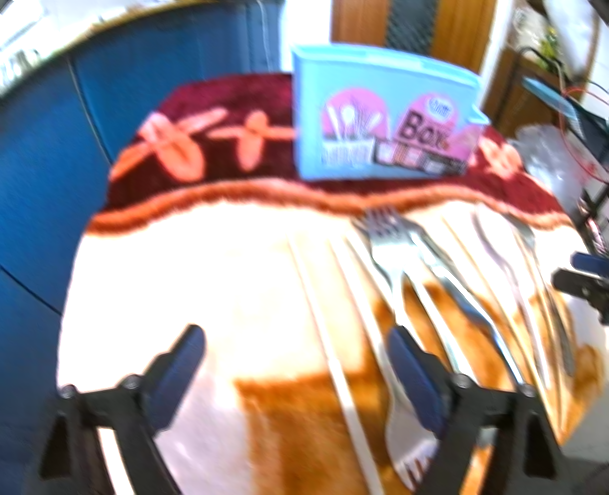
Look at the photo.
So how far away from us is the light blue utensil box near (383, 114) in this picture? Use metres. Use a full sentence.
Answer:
Seen from the camera, the light blue utensil box near (383, 114) lies at a depth of 0.167 meters.
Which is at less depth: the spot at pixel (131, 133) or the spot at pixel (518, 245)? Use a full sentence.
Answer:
Between the spot at pixel (131, 133) and the spot at pixel (518, 245), the one more in the foreground is the spot at pixel (518, 245).
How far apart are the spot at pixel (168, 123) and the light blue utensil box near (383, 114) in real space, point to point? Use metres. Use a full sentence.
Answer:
From the spot at pixel (168, 123) to the light blue utensil box near (383, 114) it is 0.268 meters.
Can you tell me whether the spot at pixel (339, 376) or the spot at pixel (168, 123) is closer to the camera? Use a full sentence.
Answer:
Looking at the spot at pixel (339, 376) and the spot at pixel (168, 123), what sits nearer the lens is the spot at pixel (339, 376).
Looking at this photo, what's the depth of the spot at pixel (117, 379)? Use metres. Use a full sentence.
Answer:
The estimated depth of the spot at pixel (117, 379) from the camera is 0.111 meters.
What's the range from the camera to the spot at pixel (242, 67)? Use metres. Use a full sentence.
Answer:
By my estimate, the spot at pixel (242, 67) is 0.918 meters from the camera.
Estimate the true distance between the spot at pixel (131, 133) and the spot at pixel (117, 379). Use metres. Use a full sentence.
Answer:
From the spot at pixel (131, 133) to the spot at pixel (117, 379) it is 0.660 meters.
